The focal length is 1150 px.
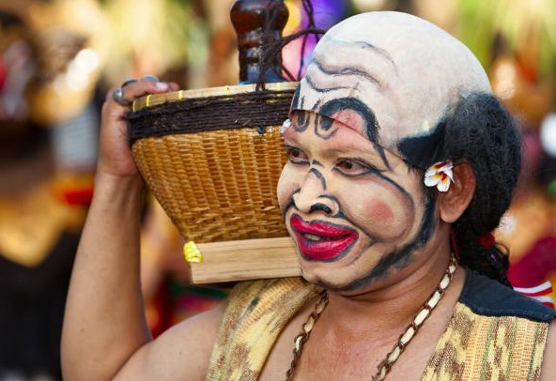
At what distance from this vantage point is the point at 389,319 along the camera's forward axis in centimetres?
235

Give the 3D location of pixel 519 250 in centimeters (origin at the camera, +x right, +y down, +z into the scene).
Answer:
(121, 30, 578)

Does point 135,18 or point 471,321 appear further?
point 135,18

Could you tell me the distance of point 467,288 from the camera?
2.34 m

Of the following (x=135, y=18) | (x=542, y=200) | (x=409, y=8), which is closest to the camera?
(x=542, y=200)

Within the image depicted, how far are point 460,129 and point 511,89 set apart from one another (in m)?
1.73

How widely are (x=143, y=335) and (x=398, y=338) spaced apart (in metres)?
0.74

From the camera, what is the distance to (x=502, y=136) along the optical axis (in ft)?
7.44

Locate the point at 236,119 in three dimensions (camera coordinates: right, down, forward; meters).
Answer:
(-0.09, -0.15, 2.41)

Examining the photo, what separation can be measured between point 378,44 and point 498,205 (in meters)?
0.41

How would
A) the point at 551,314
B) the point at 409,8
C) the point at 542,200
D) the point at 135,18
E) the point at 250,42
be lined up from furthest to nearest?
the point at 409,8
the point at 135,18
the point at 542,200
the point at 250,42
the point at 551,314

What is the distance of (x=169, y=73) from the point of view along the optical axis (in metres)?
7.10

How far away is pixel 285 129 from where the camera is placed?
2304mm

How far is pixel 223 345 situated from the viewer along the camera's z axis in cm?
258

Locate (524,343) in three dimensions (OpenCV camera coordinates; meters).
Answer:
(0.46, 0.29, 2.14)

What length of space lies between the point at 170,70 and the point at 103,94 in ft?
2.27

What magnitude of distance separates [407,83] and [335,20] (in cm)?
682

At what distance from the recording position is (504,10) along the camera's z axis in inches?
577

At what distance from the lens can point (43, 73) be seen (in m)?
7.15

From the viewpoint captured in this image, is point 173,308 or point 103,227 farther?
point 173,308

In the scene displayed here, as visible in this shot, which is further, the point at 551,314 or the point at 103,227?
the point at 103,227

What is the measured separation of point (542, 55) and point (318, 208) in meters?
12.5

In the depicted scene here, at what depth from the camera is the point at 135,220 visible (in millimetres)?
2800
